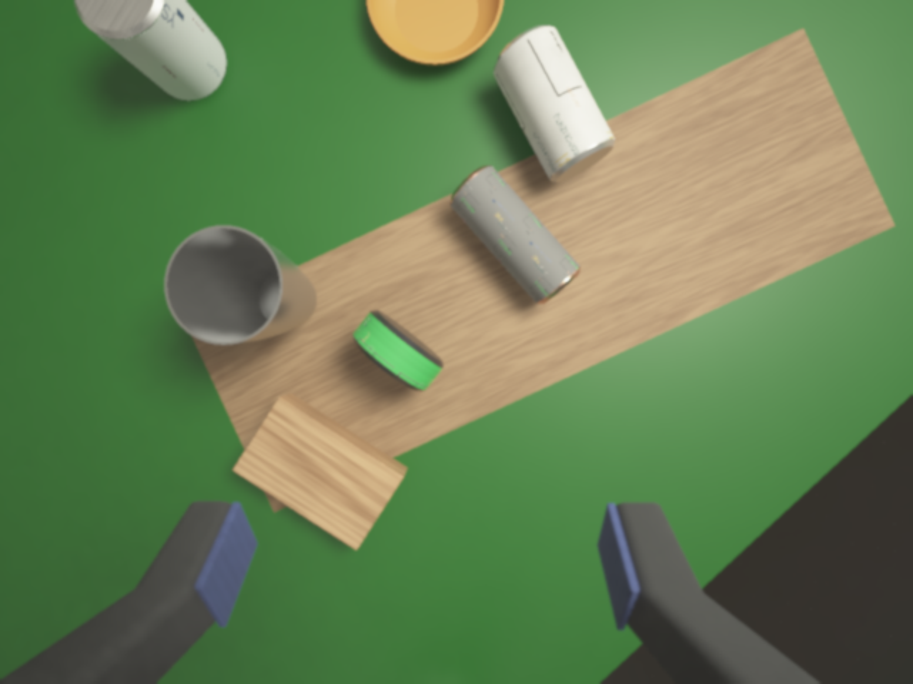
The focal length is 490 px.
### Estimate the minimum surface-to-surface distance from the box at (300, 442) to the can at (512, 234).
207 mm.

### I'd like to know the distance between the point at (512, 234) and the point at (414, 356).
142 mm.

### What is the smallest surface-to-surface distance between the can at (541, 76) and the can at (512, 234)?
34 mm.

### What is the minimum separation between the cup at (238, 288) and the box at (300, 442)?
60 mm.

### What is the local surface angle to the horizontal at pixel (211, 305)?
84°.

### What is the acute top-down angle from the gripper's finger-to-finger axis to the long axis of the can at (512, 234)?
49°.

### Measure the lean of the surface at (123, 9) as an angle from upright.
90°.

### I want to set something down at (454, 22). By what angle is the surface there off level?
0°.

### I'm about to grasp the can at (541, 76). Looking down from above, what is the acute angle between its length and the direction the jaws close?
62°.

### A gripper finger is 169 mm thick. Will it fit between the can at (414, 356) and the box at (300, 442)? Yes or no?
No.

